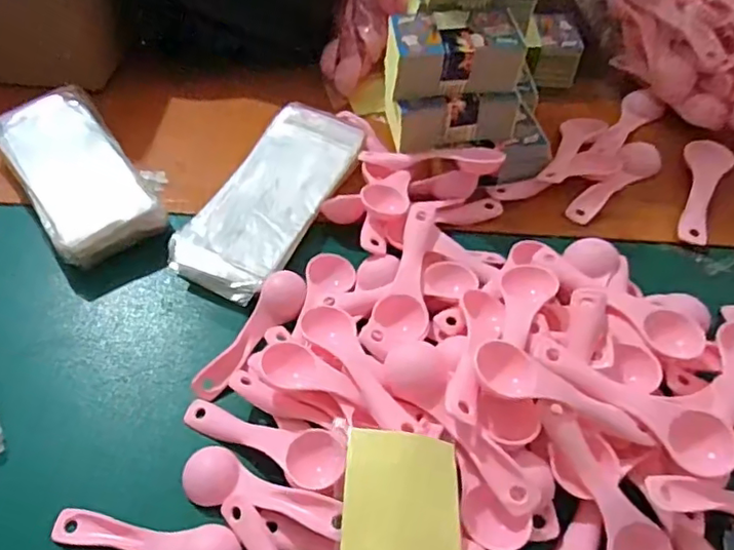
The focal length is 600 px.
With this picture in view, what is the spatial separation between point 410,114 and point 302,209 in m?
0.112

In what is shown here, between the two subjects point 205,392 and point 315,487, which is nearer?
point 315,487

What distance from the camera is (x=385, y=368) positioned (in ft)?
1.236

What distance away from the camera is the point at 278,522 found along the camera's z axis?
337 mm

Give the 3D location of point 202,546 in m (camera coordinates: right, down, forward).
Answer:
(-0.095, 0.157, 0.328)

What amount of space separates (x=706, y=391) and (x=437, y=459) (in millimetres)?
188

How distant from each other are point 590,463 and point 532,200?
23.6cm

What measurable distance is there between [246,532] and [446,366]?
15.3cm

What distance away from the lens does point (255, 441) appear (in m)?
0.361

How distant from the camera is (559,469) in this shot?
0.358 metres

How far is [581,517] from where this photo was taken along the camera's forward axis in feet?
1.179

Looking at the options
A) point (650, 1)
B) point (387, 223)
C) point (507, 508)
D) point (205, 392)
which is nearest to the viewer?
point (507, 508)

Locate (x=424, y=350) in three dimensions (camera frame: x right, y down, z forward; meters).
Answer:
(0.033, 0.048, 0.381)

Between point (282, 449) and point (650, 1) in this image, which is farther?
point (650, 1)

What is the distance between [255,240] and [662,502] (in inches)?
11.88

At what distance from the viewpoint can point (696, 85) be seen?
0.584m

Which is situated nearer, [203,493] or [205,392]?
[203,493]

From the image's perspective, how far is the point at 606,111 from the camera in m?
0.622

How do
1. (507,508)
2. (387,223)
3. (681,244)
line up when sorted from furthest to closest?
1. (681,244)
2. (387,223)
3. (507,508)

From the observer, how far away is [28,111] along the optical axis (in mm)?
492

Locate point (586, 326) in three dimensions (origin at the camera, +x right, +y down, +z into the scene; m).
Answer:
(0.133, 0.034, 0.401)

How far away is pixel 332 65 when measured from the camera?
1.918ft
